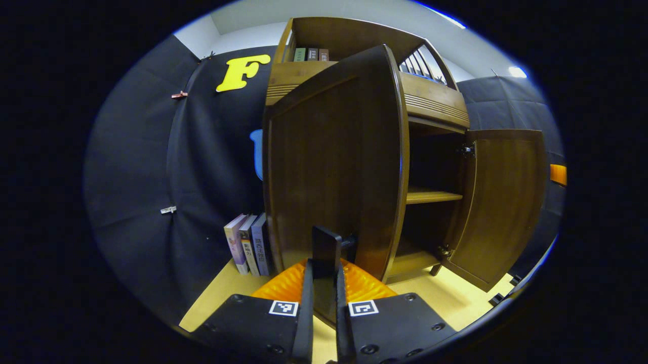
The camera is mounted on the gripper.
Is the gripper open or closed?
The gripper looks closed or nearly closed.

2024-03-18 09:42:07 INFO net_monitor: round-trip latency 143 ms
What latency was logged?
The logged round-trip latency was 143 ms.

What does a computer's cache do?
It keeps frequently used data close at hand so it can be reached faster.

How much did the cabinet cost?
Can't tell from the photo

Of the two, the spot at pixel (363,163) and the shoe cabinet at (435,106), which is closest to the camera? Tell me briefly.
Looks like the spot at pixel (363,163).

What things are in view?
Wooden cabinet, books, yellow letter F, dark curtain, gripper

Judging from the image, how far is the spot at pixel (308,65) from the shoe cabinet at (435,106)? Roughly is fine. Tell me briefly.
Close to 35 centimetres.

